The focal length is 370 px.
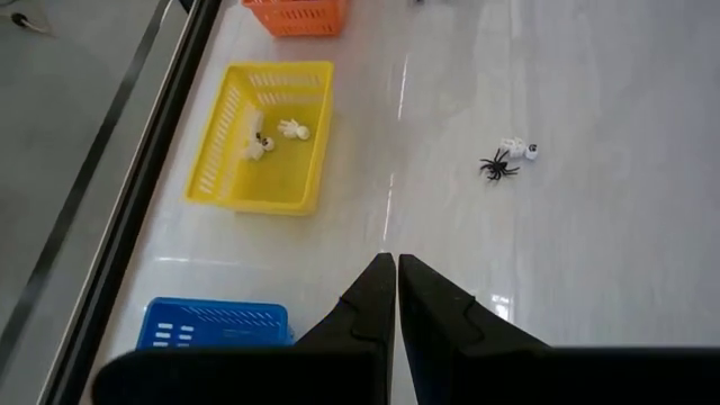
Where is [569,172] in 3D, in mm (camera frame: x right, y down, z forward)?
(187, -30, 328)

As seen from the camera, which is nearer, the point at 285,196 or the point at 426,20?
the point at 285,196

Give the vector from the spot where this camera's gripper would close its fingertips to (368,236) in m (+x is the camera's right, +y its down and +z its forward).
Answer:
(-0.005, 0.009, 0.226)

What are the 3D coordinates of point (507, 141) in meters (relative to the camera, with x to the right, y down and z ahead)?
(0.136, -0.061, 0.341)

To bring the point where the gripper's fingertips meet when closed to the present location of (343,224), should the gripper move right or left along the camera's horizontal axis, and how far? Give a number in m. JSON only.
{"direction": "left", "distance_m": 0.029}

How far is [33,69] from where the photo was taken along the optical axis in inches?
73.06

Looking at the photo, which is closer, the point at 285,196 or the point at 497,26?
the point at 285,196

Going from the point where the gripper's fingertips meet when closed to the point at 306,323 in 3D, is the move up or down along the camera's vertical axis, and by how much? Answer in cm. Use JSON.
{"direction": "down", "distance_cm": 8.3}

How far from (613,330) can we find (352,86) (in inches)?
13.07

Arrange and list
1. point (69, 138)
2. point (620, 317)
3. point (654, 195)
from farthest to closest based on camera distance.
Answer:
point (69, 138) → point (654, 195) → point (620, 317)

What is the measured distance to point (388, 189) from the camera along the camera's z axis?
13.79 inches

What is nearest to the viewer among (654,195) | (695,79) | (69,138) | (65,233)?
(654,195)

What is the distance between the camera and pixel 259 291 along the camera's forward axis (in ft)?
1.088

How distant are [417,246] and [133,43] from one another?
210.8 centimetres

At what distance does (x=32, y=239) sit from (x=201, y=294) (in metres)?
1.625

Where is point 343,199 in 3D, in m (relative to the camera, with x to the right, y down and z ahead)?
(-0.019, -0.006, 0.353)

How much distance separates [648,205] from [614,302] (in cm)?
9.2

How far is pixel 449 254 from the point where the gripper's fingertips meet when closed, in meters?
0.219

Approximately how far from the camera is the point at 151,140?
0.401 metres

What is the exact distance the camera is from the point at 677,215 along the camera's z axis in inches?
11.83

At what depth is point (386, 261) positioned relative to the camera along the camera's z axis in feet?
0.327

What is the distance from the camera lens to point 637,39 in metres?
0.370

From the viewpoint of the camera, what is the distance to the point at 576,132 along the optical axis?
13.46 inches

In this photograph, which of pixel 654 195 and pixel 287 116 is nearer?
pixel 654 195

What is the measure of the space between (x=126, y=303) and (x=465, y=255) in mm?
321

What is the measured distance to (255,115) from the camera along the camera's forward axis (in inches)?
15.61

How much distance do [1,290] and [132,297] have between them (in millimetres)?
1568
